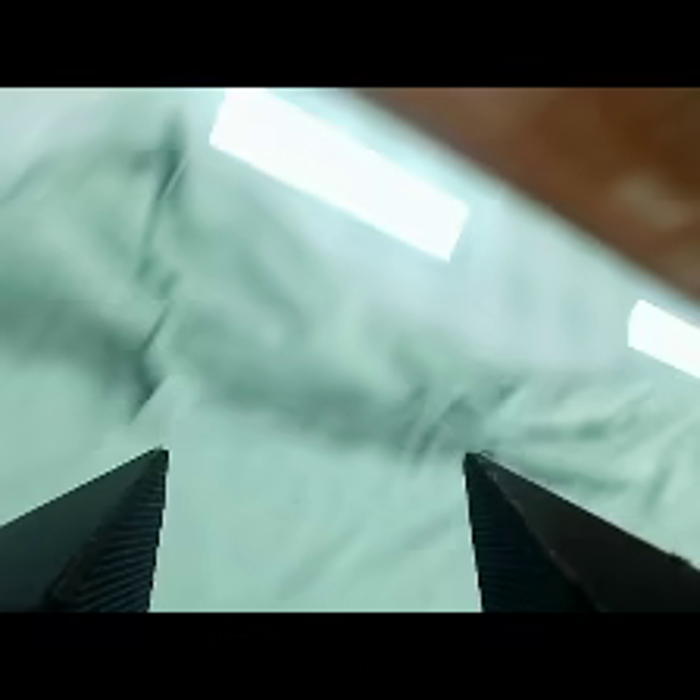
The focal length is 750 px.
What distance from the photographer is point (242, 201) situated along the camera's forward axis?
40.9cm

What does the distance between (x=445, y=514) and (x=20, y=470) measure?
26.8 cm

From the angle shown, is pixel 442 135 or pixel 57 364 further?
pixel 442 135

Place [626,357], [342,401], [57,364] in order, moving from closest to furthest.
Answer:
1. [57,364]
2. [342,401]
3. [626,357]

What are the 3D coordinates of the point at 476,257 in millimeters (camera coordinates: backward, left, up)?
(-530, -106, 74)

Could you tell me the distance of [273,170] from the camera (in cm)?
42.4

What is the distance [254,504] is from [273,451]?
3.0cm

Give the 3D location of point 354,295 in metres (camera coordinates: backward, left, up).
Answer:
(-0.452, -0.017, 0.040)

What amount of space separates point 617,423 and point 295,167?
363mm

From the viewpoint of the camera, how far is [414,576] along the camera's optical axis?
461mm

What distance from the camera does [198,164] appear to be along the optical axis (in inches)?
15.53

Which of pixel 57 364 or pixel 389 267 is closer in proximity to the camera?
pixel 57 364

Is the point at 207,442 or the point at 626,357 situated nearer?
the point at 207,442

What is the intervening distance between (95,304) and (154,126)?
0.329ft

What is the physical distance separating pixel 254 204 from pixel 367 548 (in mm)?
207

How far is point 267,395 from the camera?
405mm

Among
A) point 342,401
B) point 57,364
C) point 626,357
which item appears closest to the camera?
point 57,364

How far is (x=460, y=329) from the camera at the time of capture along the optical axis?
0.511 m

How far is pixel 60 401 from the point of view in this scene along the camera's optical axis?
13.19 inches

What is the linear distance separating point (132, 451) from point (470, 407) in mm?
244

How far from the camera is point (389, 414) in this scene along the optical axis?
46.0 centimetres

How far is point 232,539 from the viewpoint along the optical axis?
383 millimetres

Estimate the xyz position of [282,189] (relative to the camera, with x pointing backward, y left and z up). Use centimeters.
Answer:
(-42.7, 2.4, 9.9)
